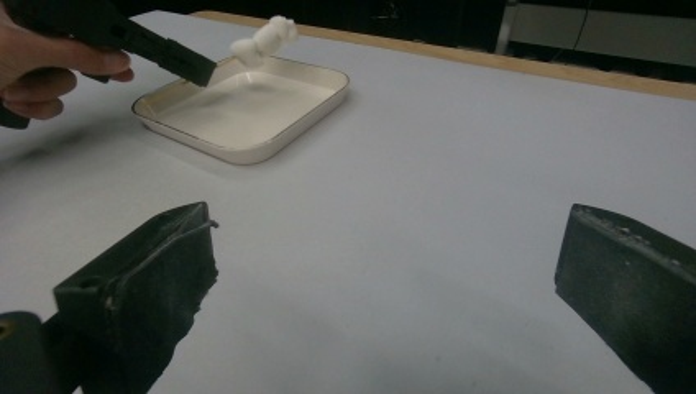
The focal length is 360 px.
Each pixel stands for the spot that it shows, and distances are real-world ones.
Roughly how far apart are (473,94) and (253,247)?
0.251 metres

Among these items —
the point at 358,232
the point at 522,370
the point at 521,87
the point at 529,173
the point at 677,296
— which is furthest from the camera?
the point at 521,87

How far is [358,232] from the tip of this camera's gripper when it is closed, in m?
0.097

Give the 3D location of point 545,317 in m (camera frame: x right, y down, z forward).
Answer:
(0.092, 0.056, 0.164)

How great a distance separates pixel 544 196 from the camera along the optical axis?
0.739 ft

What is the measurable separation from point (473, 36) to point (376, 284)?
1.807 meters

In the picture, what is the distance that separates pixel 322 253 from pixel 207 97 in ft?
0.755

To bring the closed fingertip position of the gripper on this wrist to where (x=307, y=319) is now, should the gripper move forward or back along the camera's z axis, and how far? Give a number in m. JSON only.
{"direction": "forward", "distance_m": 0.055}

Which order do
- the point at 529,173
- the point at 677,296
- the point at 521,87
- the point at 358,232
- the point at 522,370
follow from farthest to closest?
the point at 521,87 → the point at 529,173 → the point at 358,232 → the point at 522,370 → the point at 677,296

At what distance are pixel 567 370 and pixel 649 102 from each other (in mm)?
285

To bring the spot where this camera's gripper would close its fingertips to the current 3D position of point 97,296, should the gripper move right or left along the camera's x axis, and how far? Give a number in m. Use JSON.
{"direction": "left", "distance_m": 0.047}

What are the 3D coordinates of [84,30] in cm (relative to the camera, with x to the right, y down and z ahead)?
(-16.9, -10.7, 22.8)

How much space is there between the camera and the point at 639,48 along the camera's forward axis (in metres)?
1.342

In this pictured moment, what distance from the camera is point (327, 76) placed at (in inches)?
13.51

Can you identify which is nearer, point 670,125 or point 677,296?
point 677,296

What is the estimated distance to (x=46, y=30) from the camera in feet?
0.743

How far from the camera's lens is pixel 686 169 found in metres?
0.239

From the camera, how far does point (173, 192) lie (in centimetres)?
24.0

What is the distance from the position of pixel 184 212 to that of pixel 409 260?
0.445ft

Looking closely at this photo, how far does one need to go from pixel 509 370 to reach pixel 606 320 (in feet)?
0.275

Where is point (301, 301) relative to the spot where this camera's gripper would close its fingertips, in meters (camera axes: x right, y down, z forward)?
(-0.032, 0.045, 0.063)

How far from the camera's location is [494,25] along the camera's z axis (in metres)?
1.609

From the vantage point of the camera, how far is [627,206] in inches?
8.50

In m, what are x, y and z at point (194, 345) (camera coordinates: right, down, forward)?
(-0.069, 0.067, 0.160)

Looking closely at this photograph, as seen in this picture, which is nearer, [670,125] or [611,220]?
[611,220]

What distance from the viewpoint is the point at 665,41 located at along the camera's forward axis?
4.249 feet

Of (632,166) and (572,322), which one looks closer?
(572,322)
